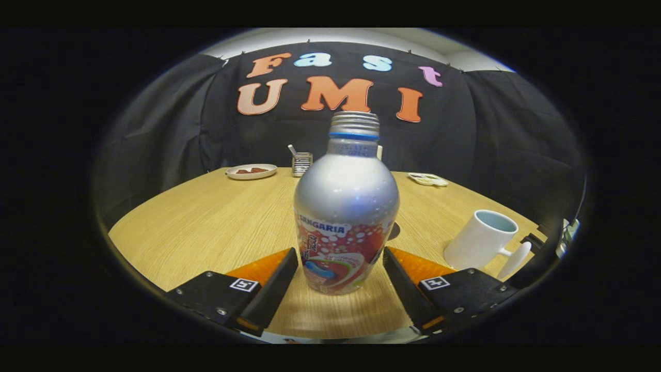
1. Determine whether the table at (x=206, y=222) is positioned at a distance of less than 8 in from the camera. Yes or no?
No
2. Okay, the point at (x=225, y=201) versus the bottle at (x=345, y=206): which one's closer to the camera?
The bottle at (x=345, y=206)
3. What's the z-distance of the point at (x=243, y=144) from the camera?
34.4 in
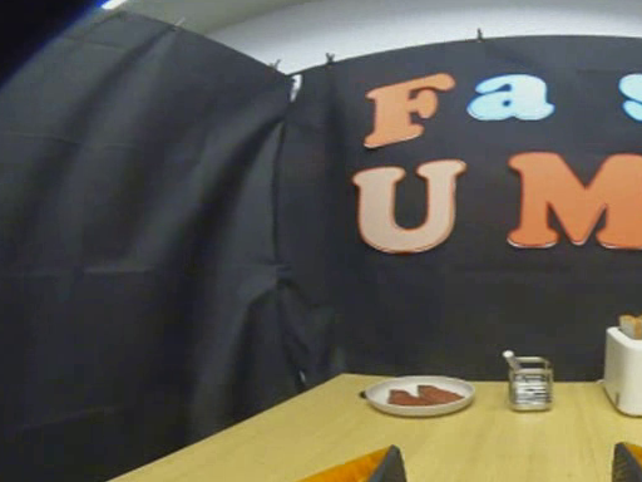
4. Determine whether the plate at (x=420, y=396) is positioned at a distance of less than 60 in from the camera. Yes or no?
Yes
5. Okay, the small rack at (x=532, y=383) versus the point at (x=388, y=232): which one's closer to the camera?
The small rack at (x=532, y=383)
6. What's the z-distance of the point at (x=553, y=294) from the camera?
32.3 in
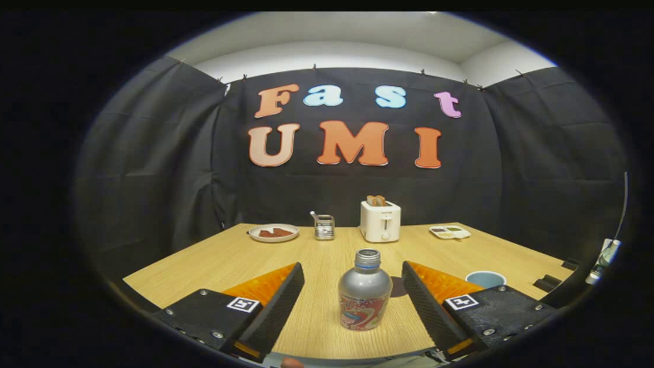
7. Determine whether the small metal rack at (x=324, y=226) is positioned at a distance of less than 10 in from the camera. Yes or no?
No
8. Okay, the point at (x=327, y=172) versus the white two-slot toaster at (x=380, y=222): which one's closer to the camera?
The white two-slot toaster at (x=380, y=222)
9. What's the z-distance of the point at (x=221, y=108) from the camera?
41.6 in
